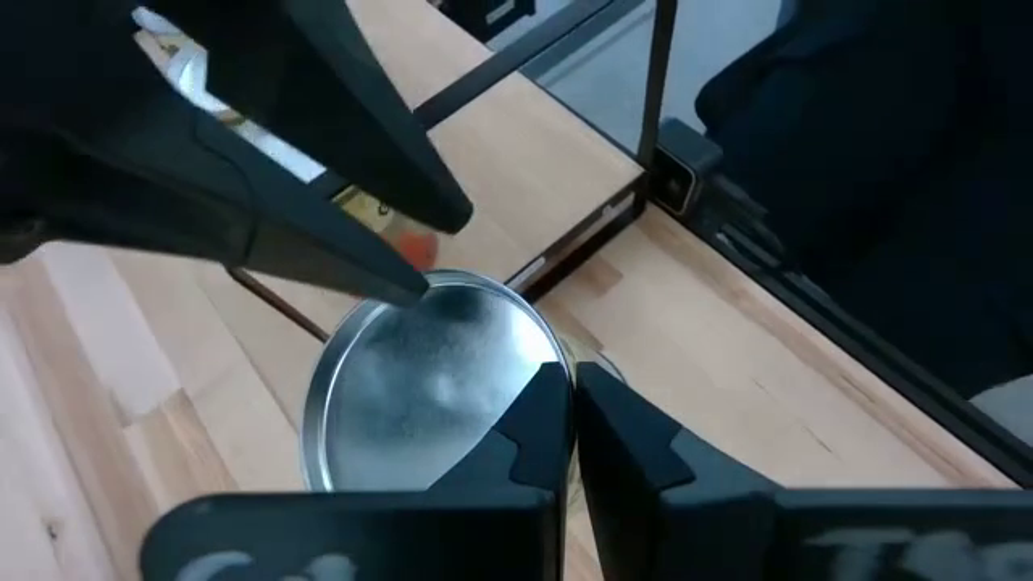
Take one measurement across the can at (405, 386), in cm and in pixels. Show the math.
Real size ≈ 6.4 cm
Edges: (302, 459), (525, 303)
Size in pixels = √((525 − 302)² + (459 − 303)²) = 272 px
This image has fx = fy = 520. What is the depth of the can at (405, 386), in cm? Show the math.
Distance = focal length × real size ÷ size in pixels = 520 × 6.4 ÷ 272 = 12.2 cm
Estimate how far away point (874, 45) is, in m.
0.608
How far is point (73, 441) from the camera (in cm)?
33.5
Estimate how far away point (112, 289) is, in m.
0.383
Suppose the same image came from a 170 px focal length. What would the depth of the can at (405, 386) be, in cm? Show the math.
Distance = focal length × real size ÷ size in pixels = 170 × 6.4 ÷ 272 = 4.0 cm
